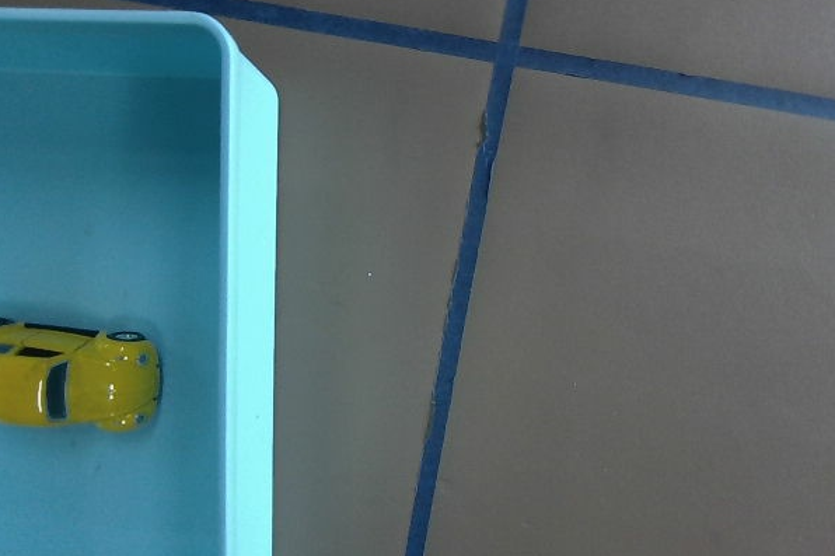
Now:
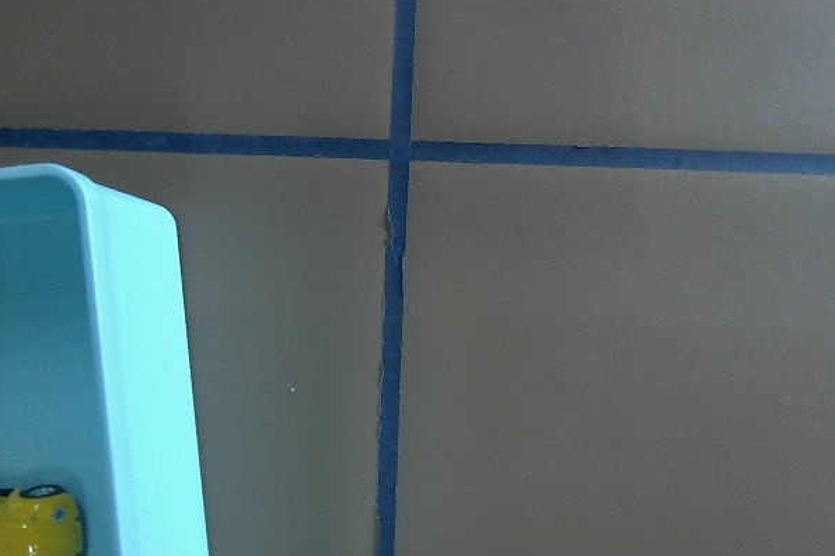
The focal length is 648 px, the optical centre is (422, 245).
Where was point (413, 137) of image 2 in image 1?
[522, 43]
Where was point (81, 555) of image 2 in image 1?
[157, 399]
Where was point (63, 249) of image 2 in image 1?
[166, 109]
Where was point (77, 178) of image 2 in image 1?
[224, 32]
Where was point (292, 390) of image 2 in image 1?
[369, 274]
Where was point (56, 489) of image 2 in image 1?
[138, 336]
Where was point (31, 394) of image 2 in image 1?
[122, 244]
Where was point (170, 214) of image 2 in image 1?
[274, 88]
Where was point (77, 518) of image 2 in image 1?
[157, 365]
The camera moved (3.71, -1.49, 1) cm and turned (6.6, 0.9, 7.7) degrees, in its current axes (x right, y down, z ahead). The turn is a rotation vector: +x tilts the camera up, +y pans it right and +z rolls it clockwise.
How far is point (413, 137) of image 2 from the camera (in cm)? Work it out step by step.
In image 1: (522, 43)
Lens distortion: small
Without the rotation = (522, 43) rotated by (-6.6, -0.9, -7.7) degrees = (487, 112)
Disparity in x = 487 − 413 = 74 px
Pixels from centre = 487 − 422 = 65 px
Depth = (focal length × move right − pixels from centre × move ahead) / disparity = (648 × 3.71 − 65 × 1) / 74 = (2404.08 − 65) / 74 = 2339.08 / 74 = 31.6 cm
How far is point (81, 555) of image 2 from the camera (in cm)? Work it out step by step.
In image 1: (157, 399)
Lens distortion: small
Without the rotation = (157, 399) rotated by (-6.6, -0.9, -7.7) degrees = (164, 519)
Disparity in x = 164 − 81 = 83 px
Pixels from centre = 164 − 422 = -258 px
Depth = (focal length × move right − pixels from centre × move ahead) / disparity = (648 × 3.71 − (-258) × 1) / 83 = (2404.08 − (-258)) / 83 = 2662.08 / 83 = 32.1 cm
